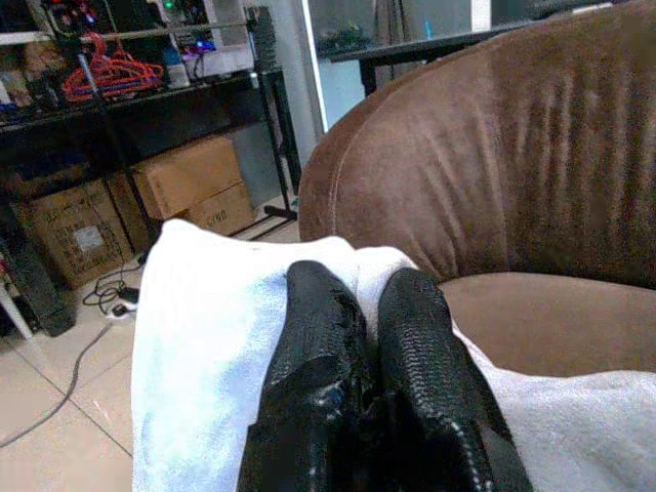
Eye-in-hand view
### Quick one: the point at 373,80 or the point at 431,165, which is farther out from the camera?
The point at 373,80.

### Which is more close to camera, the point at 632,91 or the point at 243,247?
The point at 243,247.

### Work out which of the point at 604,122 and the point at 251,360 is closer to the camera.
The point at 251,360.

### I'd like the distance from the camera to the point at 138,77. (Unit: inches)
53.5 in.

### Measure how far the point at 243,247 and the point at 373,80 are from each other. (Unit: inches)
38.3 in.

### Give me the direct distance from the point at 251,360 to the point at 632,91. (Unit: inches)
25.3 in.

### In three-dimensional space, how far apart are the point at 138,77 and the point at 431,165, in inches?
45.5 in.

